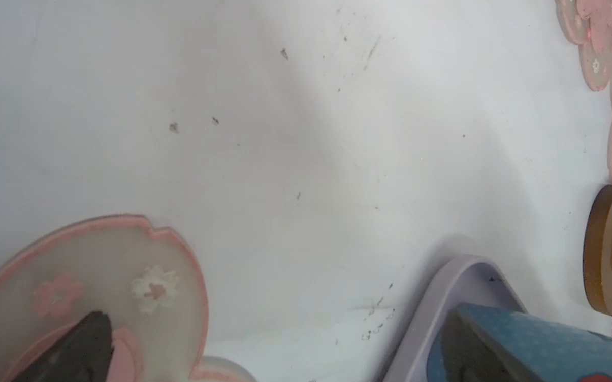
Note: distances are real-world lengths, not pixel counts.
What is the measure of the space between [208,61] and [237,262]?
6.7cm

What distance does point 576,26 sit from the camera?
0.264 metres

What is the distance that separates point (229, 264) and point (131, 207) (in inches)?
1.54

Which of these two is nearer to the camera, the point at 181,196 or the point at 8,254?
the point at 8,254

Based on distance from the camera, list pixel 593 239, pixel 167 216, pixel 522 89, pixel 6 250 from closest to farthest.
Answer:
1. pixel 6 250
2. pixel 167 216
3. pixel 522 89
4. pixel 593 239

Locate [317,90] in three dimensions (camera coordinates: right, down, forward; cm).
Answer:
(0.4, -3.9, 13.6)

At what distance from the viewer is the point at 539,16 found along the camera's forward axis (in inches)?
9.33

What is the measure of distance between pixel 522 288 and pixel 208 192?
0.782 feet

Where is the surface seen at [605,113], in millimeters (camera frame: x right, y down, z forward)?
(268, -68, 327)

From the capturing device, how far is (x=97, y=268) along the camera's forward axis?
9.8cm

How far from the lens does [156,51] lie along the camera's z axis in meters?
0.098

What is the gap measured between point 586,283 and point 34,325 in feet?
1.276

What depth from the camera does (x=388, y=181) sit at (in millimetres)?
167

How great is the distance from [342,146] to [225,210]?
2.24 inches

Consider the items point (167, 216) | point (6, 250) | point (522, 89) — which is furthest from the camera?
point (522, 89)

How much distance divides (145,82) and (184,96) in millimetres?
13

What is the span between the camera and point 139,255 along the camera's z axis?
0.343 ft

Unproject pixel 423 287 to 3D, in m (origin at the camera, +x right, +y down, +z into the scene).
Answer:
(0.060, 0.045, 0.193)

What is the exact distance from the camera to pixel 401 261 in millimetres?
180

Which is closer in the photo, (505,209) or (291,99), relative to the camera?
(291,99)

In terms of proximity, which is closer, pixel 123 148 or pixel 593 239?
pixel 123 148

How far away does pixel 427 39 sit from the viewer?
0.563 ft

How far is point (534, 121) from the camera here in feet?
0.810
